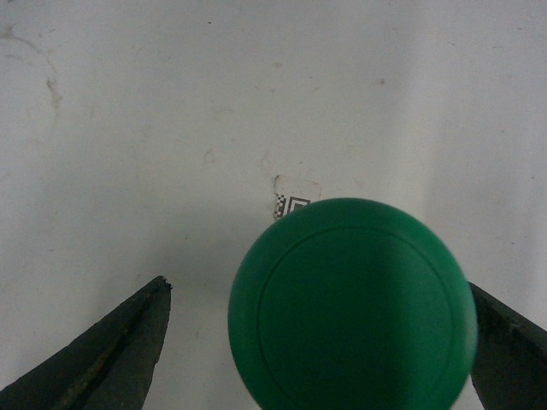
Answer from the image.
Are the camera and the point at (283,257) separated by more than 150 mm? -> Nope.
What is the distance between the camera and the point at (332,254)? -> About 61 mm.
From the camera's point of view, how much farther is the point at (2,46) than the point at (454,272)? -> About 83 mm.
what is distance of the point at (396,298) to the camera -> About 60 mm.
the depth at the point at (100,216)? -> About 131 mm.
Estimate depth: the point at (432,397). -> About 61 mm.
